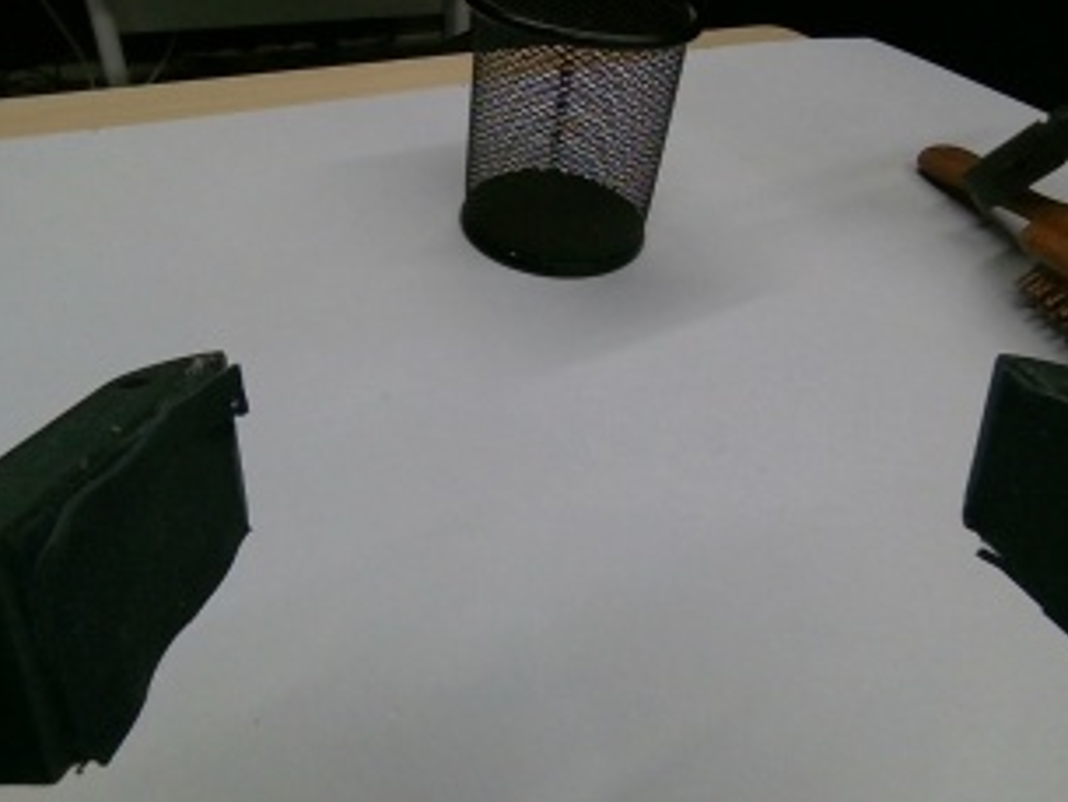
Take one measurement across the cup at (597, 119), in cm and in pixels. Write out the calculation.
Actual size ≈ 7.7 cm
Edges: (470, 119), (670, 119)
Size in the image = 670 - 470 = 200 px
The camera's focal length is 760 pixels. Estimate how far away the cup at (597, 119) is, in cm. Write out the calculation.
Depth = focal length · actual size / size in the image = 760 · 7.7 / 200 = 29.3 cm
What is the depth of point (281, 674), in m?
0.179
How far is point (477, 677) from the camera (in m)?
0.185
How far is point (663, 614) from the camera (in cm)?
20.4
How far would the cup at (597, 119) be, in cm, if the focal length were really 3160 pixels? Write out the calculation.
Depth = focal length · actual size / size in the image = 3160 · 7.7 / 200 = 121.7 cm
